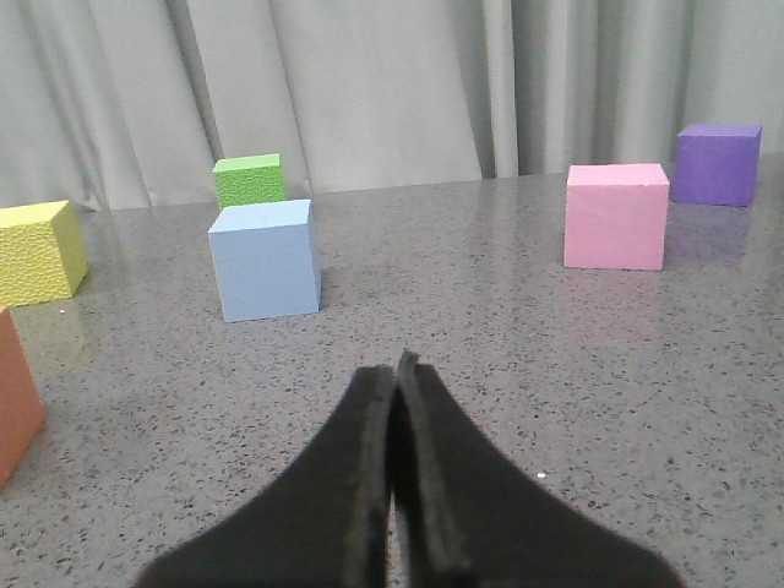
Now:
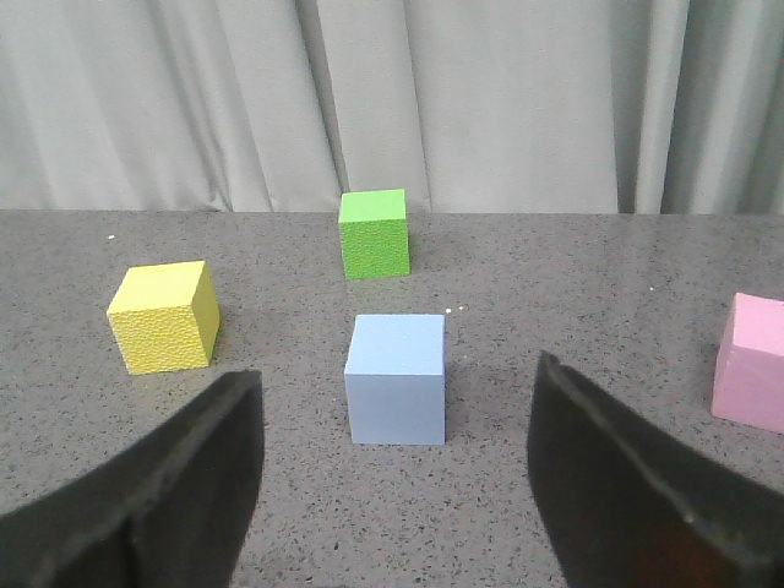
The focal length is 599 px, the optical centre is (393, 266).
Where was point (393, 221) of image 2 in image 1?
[268, 168]
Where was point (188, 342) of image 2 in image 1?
[48, 267]
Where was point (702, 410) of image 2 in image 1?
[556, 266]
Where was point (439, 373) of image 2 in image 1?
[302, 222]
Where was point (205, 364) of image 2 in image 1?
[68, 295]
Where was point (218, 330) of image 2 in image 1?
[85, 275]
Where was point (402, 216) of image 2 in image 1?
[276, 164]
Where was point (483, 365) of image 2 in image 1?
[358, 266]
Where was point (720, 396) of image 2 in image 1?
[567, 247]
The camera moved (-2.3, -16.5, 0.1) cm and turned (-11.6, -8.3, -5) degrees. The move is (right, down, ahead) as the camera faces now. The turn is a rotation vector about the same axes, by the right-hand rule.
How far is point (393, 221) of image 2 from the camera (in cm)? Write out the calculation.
Same point in image 1: (268, 168)
Lens distortion: small
Without the rotation = (268, 168) rotated by (11.6, 8.3, 5) degrees = (367, 33)
Shift in y = 33 − 221 = -188 px
Pixels from centre = 33 − 266 = -233 px
Depth = (focal length × move down − pixels from centre × move ahead) ÷ shift = (599 × (-16.5) − (-233) × 0.1) ÷ (-188) = (-9883.5 − (-23.3)) ÷ (-188) = -9860.2 ÷ (-188) = 52.4 cm
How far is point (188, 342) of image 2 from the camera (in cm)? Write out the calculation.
Same point in image 1: (48, 267)
Lens distortion: small
Without the rotation = (48, 267) rotated by (11.6, 8.3, 5) degrees = (155, 123)
Shift in y = 123 − 342 = -219 px
Pixels from centre = 123 − 266 = -143 px
Depth = (focal length × move down − pixels from centre × move ahead) ÷ shift = (599 × (-16.5) − (-143) × 0.1) ÷ (-219) = (-9883.5 − (-14.3)) ÷ (-219) = -9869.2 ÷ (-219) = 45.1 cm
